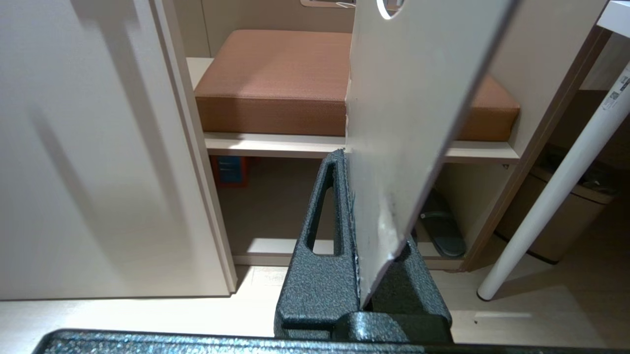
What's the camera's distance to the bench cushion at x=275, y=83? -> ~67.2cm
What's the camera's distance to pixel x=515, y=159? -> ~65.7cm
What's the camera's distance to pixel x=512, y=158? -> ~65.6cm
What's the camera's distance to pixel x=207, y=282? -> ~79.5cm
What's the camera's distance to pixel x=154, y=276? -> ~76.9cm
